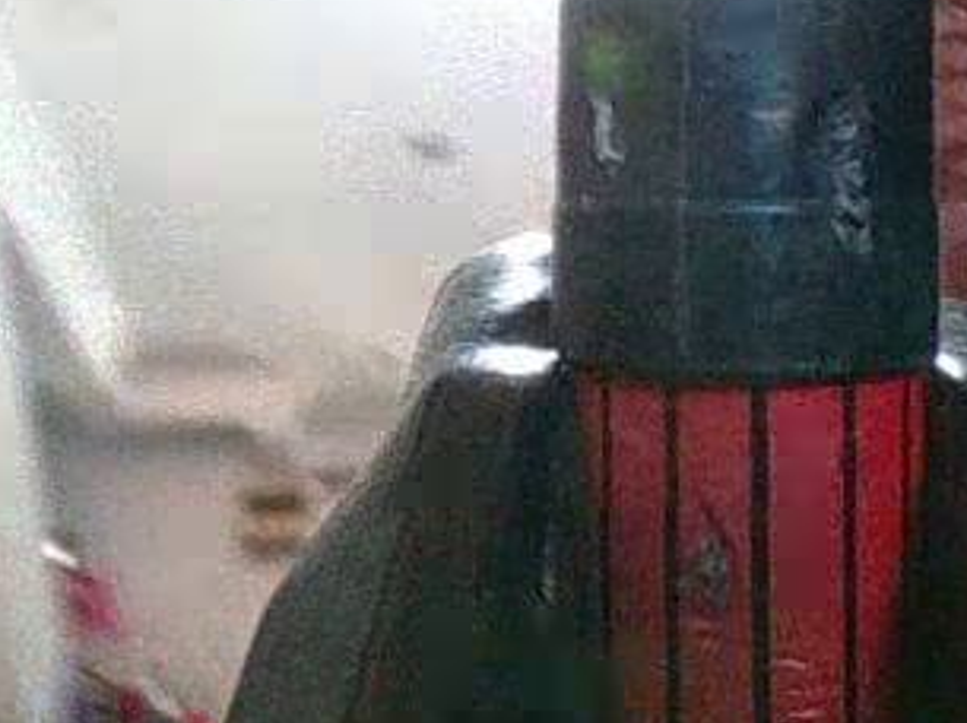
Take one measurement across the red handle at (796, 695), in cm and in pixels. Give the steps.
Actual size: about 1.6 cm
Edge pixels: (611, 695), (903, 696)
Size in pixels = sqrt((903 - 611)^2 + (696 - 695)^2) = 292 px
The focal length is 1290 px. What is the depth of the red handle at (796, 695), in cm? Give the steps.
Distance from the camera = focal length * actual size / size in pixels = 1290 * 1.6 / 292 = 7.1 cm
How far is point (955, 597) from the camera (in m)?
0.068
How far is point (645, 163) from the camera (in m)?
0.072
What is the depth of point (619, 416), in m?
0.071
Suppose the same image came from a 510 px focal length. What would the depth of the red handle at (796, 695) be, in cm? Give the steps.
Distance from the camera = focal length * actual size / size in pixels = 510 * 1.6 / 292 = 2.8 cm
